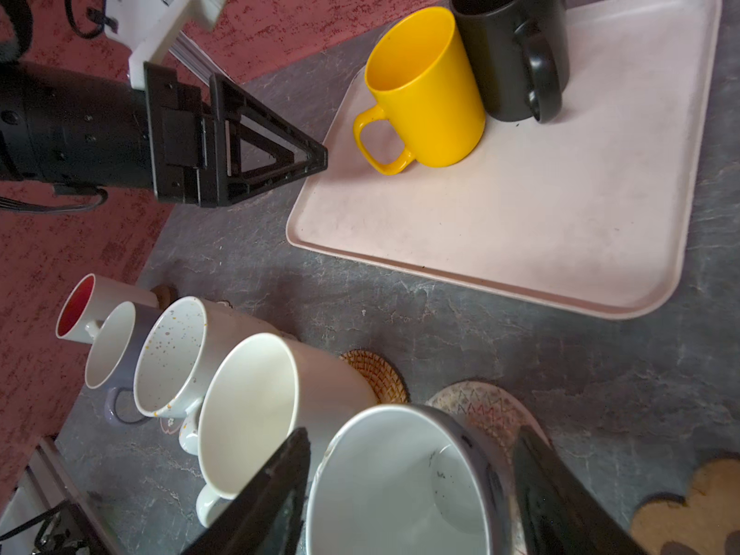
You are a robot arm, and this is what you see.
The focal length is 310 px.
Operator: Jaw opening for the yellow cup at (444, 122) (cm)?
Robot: 8.6 centimeters
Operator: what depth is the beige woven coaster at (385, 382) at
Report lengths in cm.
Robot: 25.8 centimeters
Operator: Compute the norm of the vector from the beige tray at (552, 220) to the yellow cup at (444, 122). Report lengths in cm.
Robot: 11.6 centimeters
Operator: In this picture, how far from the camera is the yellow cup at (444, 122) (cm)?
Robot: 26.2 centimeters
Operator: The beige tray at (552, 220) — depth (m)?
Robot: 0.242 meters
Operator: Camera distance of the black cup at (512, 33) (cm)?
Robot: 22.3 centimeters
